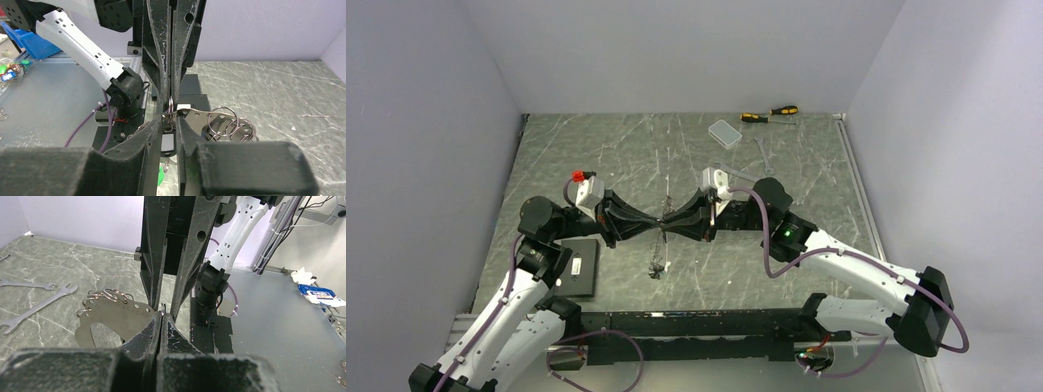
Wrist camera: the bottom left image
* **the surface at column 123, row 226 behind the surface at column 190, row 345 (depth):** 70 cm
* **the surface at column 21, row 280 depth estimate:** 58 cm
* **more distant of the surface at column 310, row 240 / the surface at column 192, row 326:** the surface at column 310, row 240
